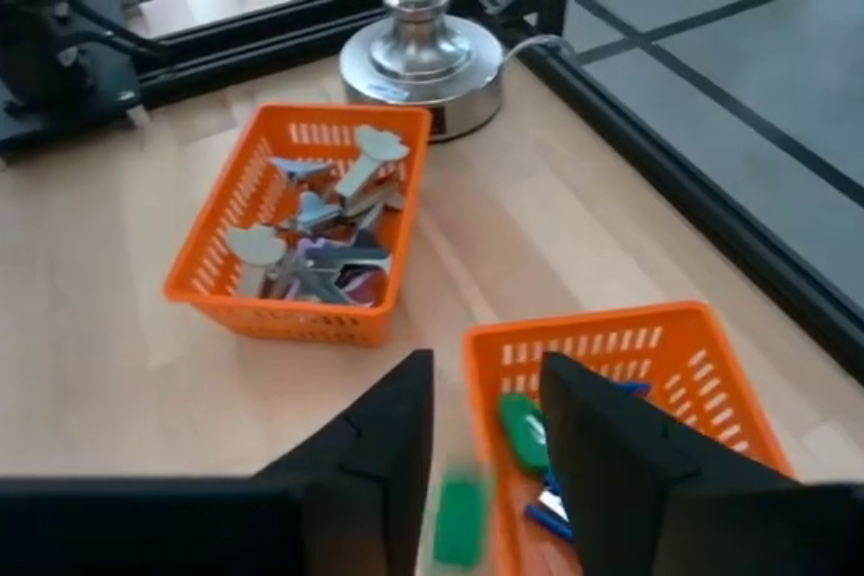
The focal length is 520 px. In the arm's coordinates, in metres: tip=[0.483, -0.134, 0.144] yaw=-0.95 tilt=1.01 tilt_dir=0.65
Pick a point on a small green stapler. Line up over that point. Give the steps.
Small green stapler: pixel (458, 520)
Going straight down, the gripper lands at: (485, 533)
Gap right in the picture: about -0.012 m
Gap up in the picture: about 0.005 m
Picture right, in the arm's axes = (cos(yaw), sin(yaw)) = (cos(-0.95), sin(-0.95)) = (0.582, -0.813)
Picture up, in the arm's axes = (-sin(yaw), cos(yaw)) = (0.813, 0.582)
Move = gap right * picture right + gap up * picture up = -0.012 * (0.582, -0.813) + 0.005 * (0.813, 0.582) = (-0.003, 0.013) m
Target = tip + move = (0.483, -0.134) + (-0.003, 0.013) = (0.480, -0.121) m
Distance to move = sqrt((-0.003)^2 + 0.013^2) = 0.013 m
Lined up before the move (within 0.02 m)? 0.013 < 0.02, so yes
